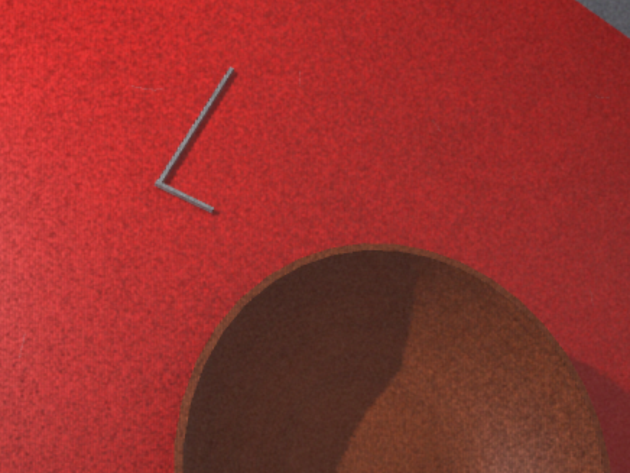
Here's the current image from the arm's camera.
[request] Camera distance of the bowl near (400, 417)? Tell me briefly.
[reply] It's about 270 mm away.
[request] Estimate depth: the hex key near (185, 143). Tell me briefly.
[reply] Its depth is about 303 mm.
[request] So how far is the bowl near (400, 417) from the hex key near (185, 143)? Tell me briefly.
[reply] My estimate is 161 mm.
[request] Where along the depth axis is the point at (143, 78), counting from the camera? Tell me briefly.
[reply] Roughly 316 mm from the viewpoint.
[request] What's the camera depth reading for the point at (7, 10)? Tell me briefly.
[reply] Estimated at 314 mm.
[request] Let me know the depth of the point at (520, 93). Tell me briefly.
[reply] Close to 375 mm.
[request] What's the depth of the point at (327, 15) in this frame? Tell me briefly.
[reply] That's 364 mm.
